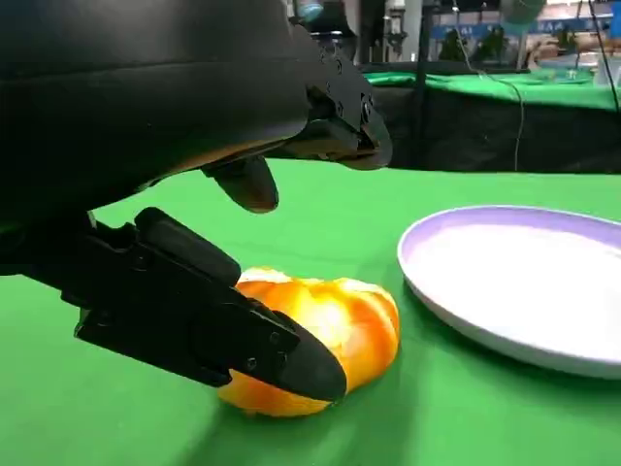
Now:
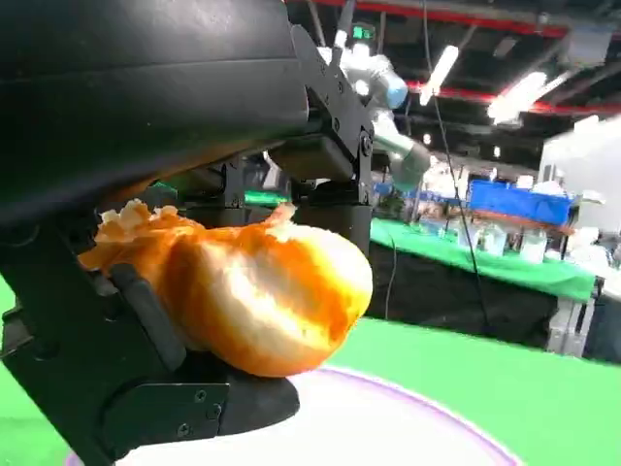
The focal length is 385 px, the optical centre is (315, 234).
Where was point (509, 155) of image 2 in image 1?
out of view
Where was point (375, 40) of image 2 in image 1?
out of view
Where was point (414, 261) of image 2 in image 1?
[545, 111]
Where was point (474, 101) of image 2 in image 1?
out of view
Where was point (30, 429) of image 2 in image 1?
[340, 262]
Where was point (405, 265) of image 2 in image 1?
[533, 117]
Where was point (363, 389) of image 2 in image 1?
[543, 220]
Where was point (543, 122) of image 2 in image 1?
out of view
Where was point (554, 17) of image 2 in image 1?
out of view
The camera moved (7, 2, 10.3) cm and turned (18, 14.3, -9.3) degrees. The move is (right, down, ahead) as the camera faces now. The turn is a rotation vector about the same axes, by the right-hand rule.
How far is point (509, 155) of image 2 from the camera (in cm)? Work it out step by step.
Match in image 1: out of view, so can't triangulate
Depth: about 614.6 cm
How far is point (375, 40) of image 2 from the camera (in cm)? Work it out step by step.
Match in image 1: out of view, so can't triangulate
Depth: about 590.0 cm
